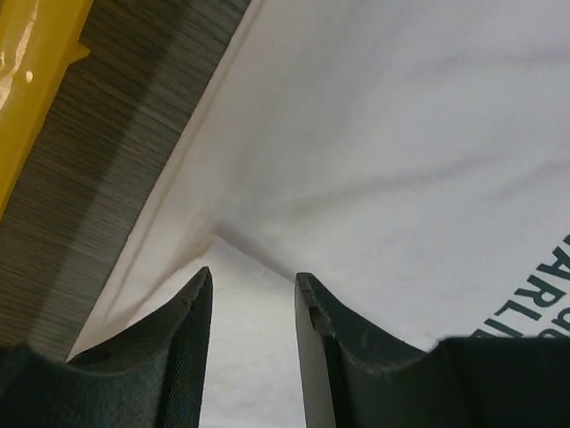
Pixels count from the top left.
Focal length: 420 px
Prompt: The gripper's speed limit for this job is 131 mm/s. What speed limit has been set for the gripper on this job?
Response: 131 mm/s

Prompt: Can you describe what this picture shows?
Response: A dark two-fingered gripper is positioned over white fabric with dark printed lettering, which lies on a dark wood-grain surface beside a glossy yellow object.

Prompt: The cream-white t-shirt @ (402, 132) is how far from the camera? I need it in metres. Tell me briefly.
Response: About 0.166 m from the camera.

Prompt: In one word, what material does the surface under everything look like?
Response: Wood

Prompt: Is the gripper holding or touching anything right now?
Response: The gripper's fingers are open with nothing held between them, though it's hard to tell if they touch the white fabric.

